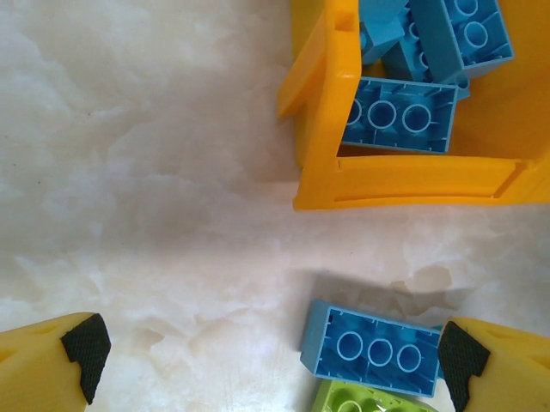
With pixel rows counted downward from the top edge, which has the smaller row number, the larger blue brick at (352,347) or the blue lego at (400,115)?

the blue lego

Suppose the blue lego at (400,115) was the goal and the gripper had been traveling to the left as the camera sees it. Has it stopped short or overshot?

overshot

